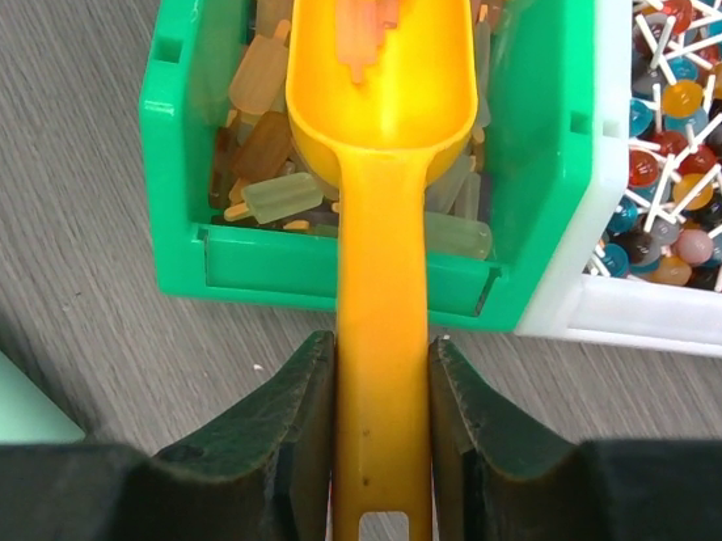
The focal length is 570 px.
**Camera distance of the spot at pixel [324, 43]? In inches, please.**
Close to 6.8in.

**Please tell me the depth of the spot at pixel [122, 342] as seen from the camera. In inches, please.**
About 8.1in.

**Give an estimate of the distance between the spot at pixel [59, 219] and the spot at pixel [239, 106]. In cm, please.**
Somewhere around 7.7cm.

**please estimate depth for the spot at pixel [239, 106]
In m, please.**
The depth is 0.202m.

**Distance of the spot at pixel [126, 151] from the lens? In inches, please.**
I'd estimate 8.6in.

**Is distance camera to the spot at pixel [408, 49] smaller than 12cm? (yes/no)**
no

